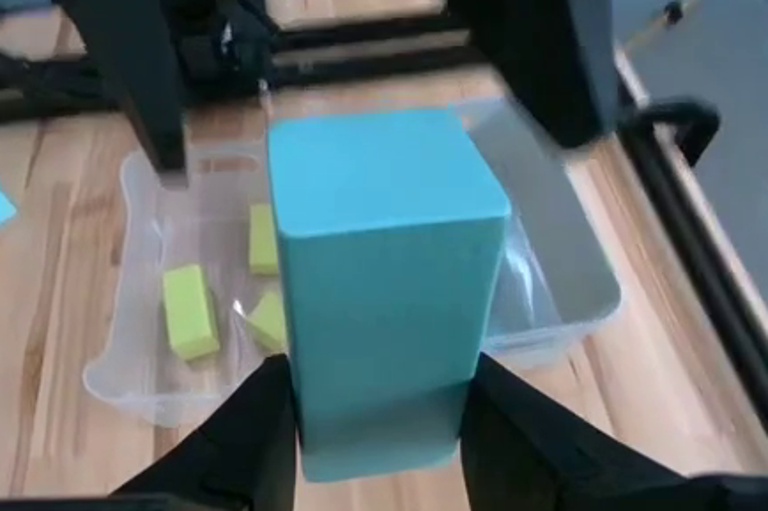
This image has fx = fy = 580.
(1) If they were exactly equal in size, which would fill less of the frame: the cyan block at (390, 202) or the green block at (190, 315)?
Solution: The green block
(2) Suppose the green block at (190, 315) gets bumped leftward in the photo. Does that move it toward the centre?
Solution: No
(3) If y coordinates were measured upward from the bottom edge of the photo, which of the green block at (190, 315) or the cyan block at (390, 202) would have the larger y?
Solution: The cyan block
(4) Which is nearer the left edge of the frame, the cyan block at (390, 202) or the green block at (190, 315)?
Solution: The green block
(5) When painting this scene from back to front, would the green block at (190, 315) be painted after the cyan block at (390, 202)?
Solution: No
